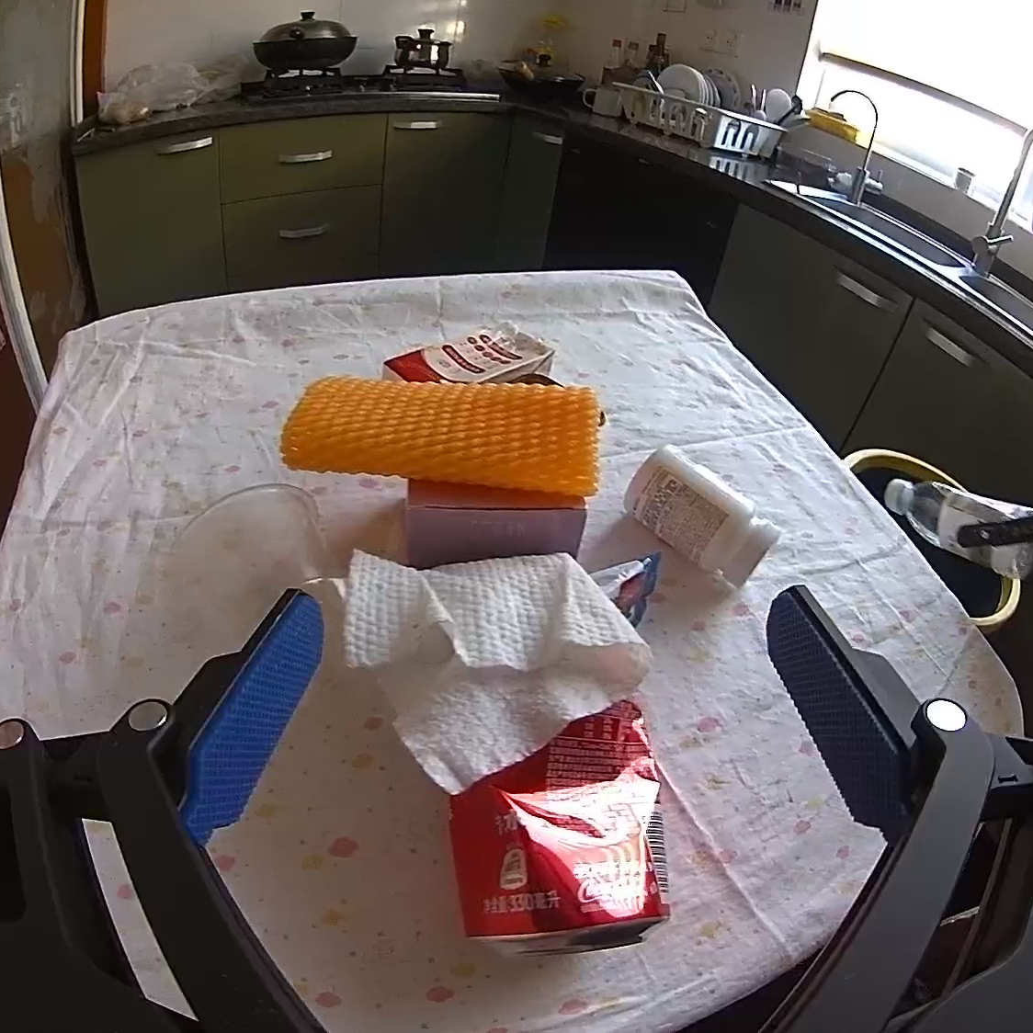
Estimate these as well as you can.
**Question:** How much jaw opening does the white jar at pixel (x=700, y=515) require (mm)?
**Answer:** 47 mm.

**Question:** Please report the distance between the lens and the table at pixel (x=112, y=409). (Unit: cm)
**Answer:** 32.3 cm.

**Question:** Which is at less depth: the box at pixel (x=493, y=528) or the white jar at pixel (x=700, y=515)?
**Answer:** The box.

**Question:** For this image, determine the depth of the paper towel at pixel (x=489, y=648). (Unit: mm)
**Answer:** 181 mm.

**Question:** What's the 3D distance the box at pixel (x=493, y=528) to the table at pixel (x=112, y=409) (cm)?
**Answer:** 30.5 cm.

